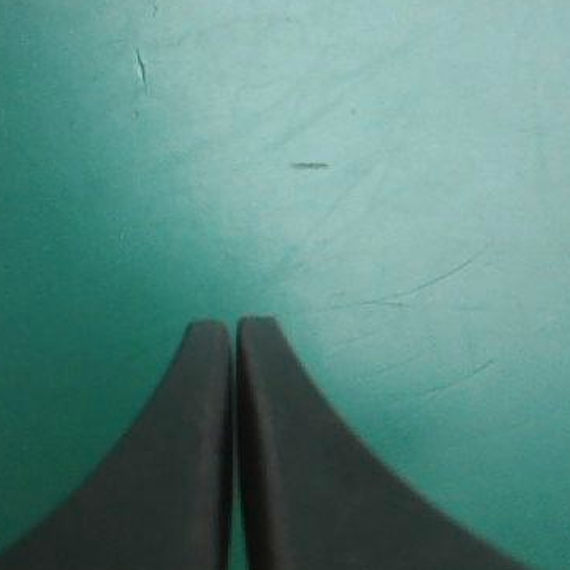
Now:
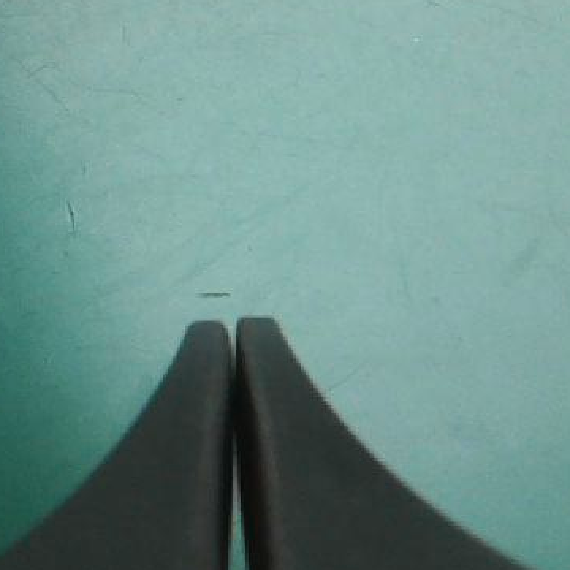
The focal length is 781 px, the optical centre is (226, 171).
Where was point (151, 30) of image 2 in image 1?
out of view
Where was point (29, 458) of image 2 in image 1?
[104, 340]
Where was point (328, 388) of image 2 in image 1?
[440, 277]
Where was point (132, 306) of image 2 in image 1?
[214, 177]
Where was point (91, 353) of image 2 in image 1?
[168, 229]
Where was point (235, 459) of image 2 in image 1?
on the gripper
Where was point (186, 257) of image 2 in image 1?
[277, 120]
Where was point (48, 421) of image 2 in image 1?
[123, 303]
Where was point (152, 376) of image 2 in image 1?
[238, 256]
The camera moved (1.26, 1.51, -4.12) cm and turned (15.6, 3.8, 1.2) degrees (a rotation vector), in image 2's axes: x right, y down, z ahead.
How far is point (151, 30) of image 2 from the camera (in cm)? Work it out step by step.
Same point in image 1: out of view, so can't triangulate
Estimated depth ~ 27.2 cm
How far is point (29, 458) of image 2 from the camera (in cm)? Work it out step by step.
Same point in image 1: (104, 340)
Lens distortion: small
Without the rotation = (104, 340) rotated by (-15.6, -3.8, -1.2) degrees = (40, 591)
Shift in y = 591 - 458 = 133 px
Pixels from centre = 591 - 171 = 420 px
Depth = (focal length * move down - pixels from centre * move ahead) / shift = (781 * 1.51 - 420 * (-4.12)) / 133 = (1179.31 - (-1730.4)) / 133 = 2909.71 / 133 = 21.9 cm
